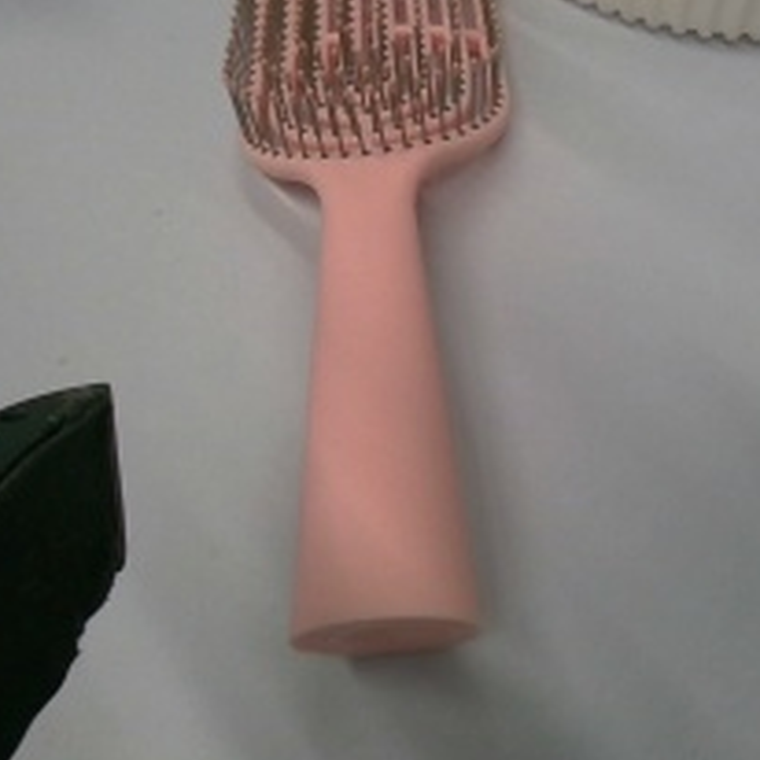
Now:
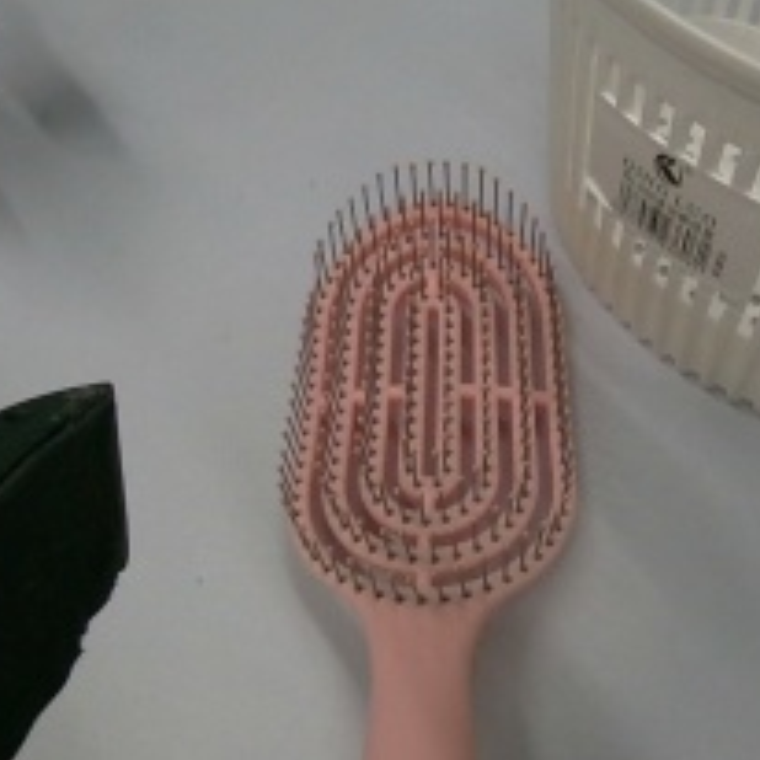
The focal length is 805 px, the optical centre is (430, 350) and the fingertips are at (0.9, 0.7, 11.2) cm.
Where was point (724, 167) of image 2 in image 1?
out of view
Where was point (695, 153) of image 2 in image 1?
out of view
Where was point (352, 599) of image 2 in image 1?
[296, 167]
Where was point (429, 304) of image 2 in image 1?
out of view
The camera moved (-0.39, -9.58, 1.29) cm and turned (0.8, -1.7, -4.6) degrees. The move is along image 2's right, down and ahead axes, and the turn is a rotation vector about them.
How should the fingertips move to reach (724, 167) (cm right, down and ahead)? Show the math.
Match in image 1: out of view, so can't triangulate
Estimated depth ~ 16.4 cm
Right of the camera = (x - centre x) * depth / focal length = (724 - 430) * 16.4 / 805 = 6.0 cm
Down from the camera = (y - centre y) * depth / focal length = (167 - 350) * 16.4 / 805 = -3.7 cm
Offset = (right, down, depth) - fingertips = (6.0, -3.7, 16.4) - (0.9, 0.7, 11.2) = (5.1, -4.4, 5.2) cm
If I closed now, would that point be between the fingertips? no
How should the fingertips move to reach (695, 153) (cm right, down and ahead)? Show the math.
Match in image 1: out of view, so can't triangulate
Estimated depth ~ 16.6 cm
Right of the camera = (x - centre x) * depth / focal length = (695 - 430) * 16.6 / 805 = 5.5 cm
Down from the camera = (y - centre y) * depth / focal length = (153 - 350) * 16.6 / 805 = -4.1 cm
Offset = (right, down, depth) - fingertips = (5.5, -4.1, 16.6) - (0.9, 0.7, 11.2) = (4.6, -4.8, 5.4) cm
If I closed now, would that point be between the fingertips? no
